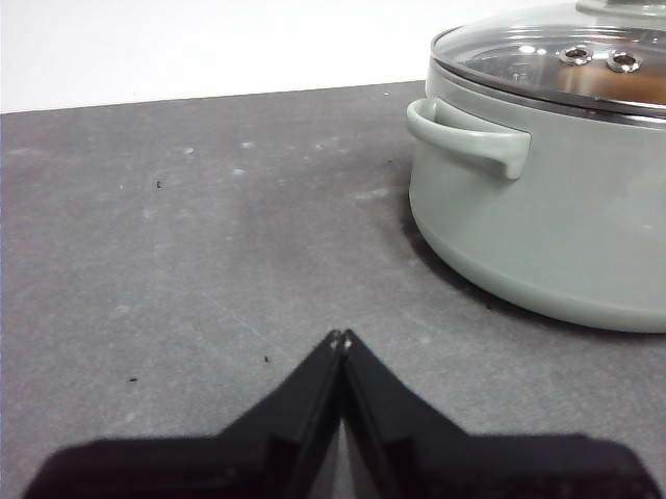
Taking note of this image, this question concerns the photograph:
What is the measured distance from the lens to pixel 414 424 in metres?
0.082

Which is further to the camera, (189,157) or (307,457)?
(189,157)

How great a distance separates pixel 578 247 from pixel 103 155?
0.478 m

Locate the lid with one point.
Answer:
(562, 57)

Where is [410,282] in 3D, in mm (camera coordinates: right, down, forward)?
(50, 23, 335)

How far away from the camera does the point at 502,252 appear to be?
10.76 inches

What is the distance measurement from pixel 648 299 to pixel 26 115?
2.350 feet

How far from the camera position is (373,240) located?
1.242 feet

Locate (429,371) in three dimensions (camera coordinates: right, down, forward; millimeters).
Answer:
(50, 69, 268)

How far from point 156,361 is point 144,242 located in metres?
0.133

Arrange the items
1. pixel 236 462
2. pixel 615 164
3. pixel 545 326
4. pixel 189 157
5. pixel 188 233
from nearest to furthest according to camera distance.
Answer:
pixel 236 462, pixel 615 164, pixel 545 326, pixel 188 233, pixel 189 157

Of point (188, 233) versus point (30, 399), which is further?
point (188, 233)

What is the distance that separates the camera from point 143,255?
36.2 cm

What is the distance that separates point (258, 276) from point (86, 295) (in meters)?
0.115

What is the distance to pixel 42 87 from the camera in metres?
0.629

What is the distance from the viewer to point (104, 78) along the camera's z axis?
25.42 inches

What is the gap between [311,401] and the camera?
0.294ft

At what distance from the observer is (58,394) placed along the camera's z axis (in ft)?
0.840
